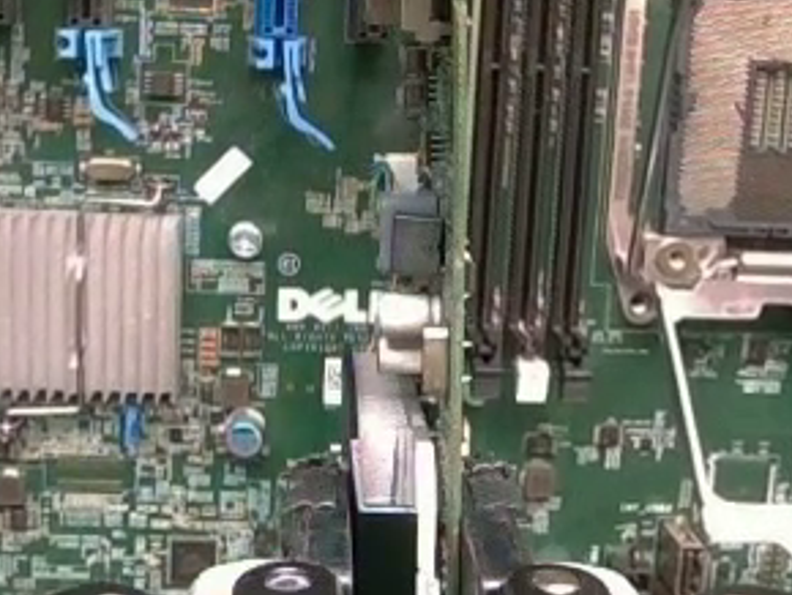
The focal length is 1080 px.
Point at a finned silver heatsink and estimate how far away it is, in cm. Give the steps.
Location: (77, 285)
Endpoints: (79, 211), (79, 399)
Apparent span = 399 − 211 = 188 px
Physical span ≈ 4.3 cm
Distance = focal length × physical span / apparent span = 1080 × 4.3 / 188 = 24.7 cm
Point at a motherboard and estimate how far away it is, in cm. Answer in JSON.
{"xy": [550, 58], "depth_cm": 24.0}
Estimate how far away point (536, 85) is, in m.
0.242
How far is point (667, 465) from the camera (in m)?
0.260
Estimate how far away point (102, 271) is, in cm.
23.9
